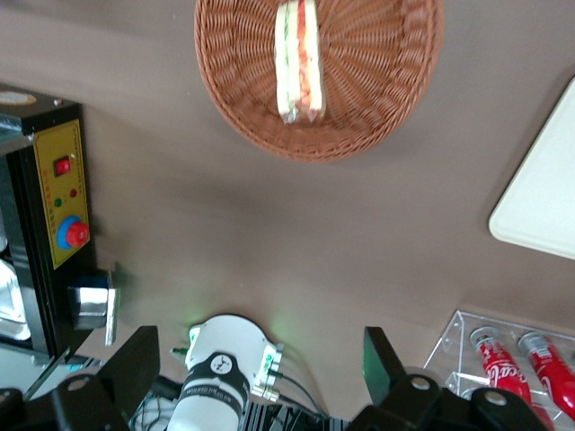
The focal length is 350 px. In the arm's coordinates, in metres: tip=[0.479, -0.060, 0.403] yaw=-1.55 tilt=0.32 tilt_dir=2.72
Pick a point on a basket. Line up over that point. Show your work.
Basket: pixel (380, 45)
Going straight down, the gripper lands at: (315, 143)
Gap right in the picture ≈ 0.079 m
Gap up in the picture ≈ 0.123 m
Picture right, in the arm's axes = (cos(yaw), sin(yaw)) = (cos(-1.55), sin(-1.55)) = (0.021, -1.000)
Picture up, in the arm's axes = (-sin(yaw), cos(yaw)) = (1.000, 0.021)
Move = gap right × picture right + gap up × picture up = 0.079 × (0.021, -1.000) + 0.123 × (1.000, 0.021) = (0.125, -0.076) m
New position = tip + move = (0.479, -0.060) + (0.125, -0.076) = (0.604, -0.136) m
Length of the move = √(0.125² + (-0.076)²) = 0.146 m
Lined up before moving (within 0.02 m)? 0.146 ≥ 0.02, so no
